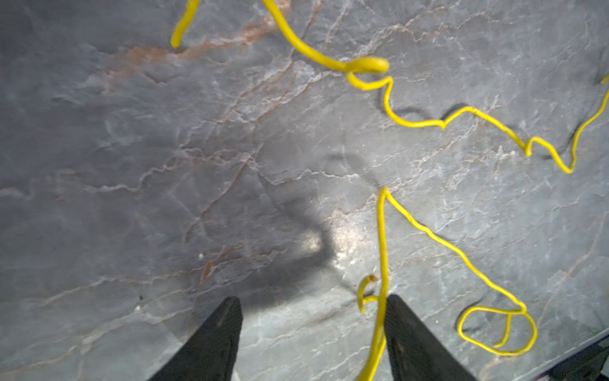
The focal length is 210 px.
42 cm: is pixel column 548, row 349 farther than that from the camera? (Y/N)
N.
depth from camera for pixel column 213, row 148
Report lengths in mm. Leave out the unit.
96
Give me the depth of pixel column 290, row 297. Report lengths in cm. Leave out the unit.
11.7
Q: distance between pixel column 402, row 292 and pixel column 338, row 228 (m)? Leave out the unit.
0.065
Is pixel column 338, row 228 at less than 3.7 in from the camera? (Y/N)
N.
